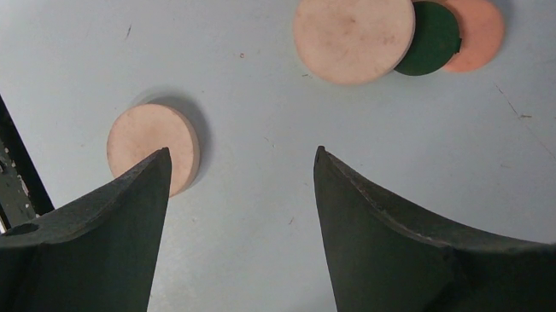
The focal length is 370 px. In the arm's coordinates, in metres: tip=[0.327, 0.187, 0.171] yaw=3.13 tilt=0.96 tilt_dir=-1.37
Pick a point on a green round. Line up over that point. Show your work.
Green round: at (431, 38)
Going straight down, the gripper lands at: (297, 142)
Error right in the image ≈ 0.097 m
Error up in the image ≈ 0.074 m
Image right, in the arm's axes = (cos(yaw), sin(yaw)) = (cos(3.13), sin(3.13)) = (-1.000, 0.012)
Image up, in the arm's axes = (-sin(yaw), cos(yaw)) = (-0.012, -1.000)
Move = error right * image right + error up * image up = 0.097 * (-1.000, 0.012) + 0.074 * (-0.012, -1.000) = (-0.098, -0.073) m
Target = tip + move = (0.327, 0.187) + (-0.098, -0.073) = (0.229, 0.114) m
Distance to move = sqrt((-0.098)^2 + (-0.073)^2) = 0.122 m
Lined up to begin with (within 0.02 m)? 0.122 >= 0.02, so no
